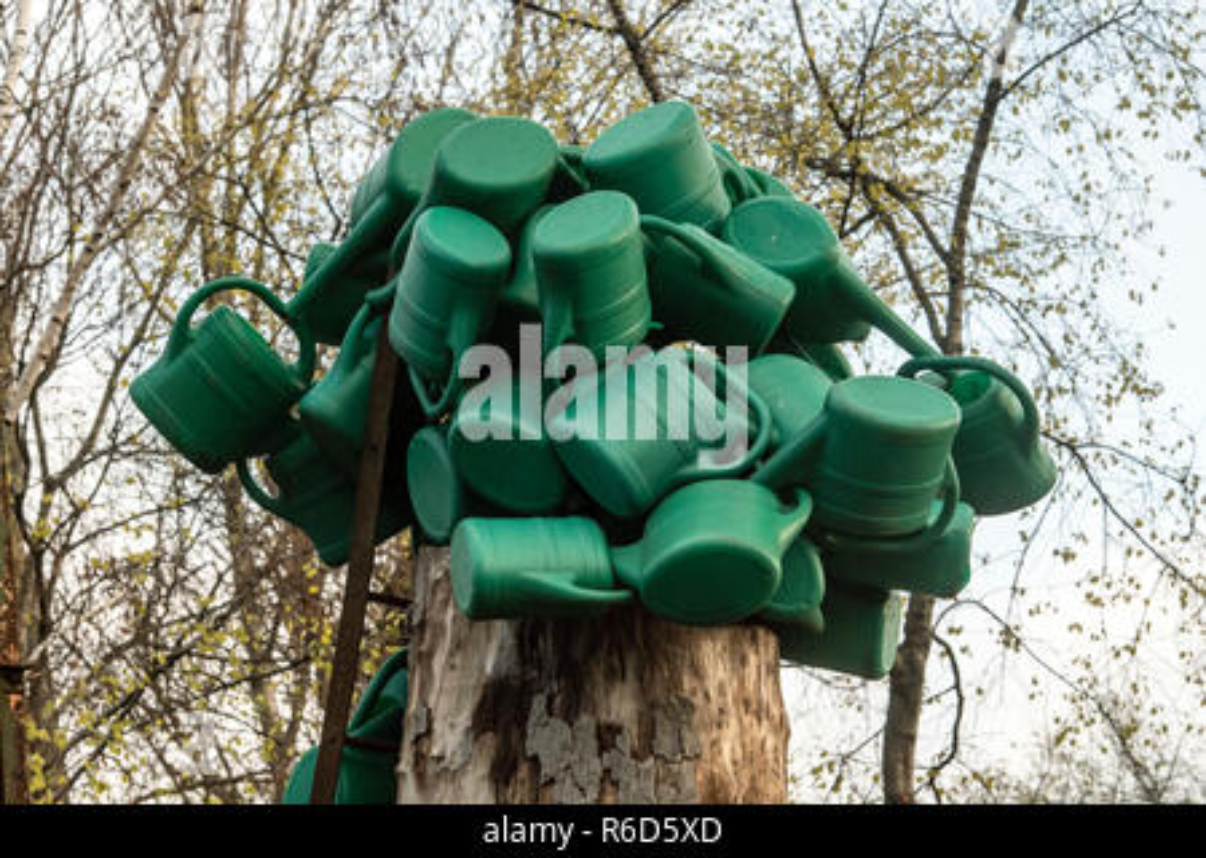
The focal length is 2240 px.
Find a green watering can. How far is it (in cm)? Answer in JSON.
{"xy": [373, 226], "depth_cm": 389.0}
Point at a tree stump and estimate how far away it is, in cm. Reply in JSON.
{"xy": [588, 709], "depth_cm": 335.0}
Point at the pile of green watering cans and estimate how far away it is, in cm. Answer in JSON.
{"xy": [590, 312], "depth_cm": 345.3}
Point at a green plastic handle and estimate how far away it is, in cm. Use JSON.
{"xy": [984, 368], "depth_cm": 357.8}
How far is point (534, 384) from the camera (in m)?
3.478
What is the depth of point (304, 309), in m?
3.992
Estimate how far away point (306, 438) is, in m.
3.957
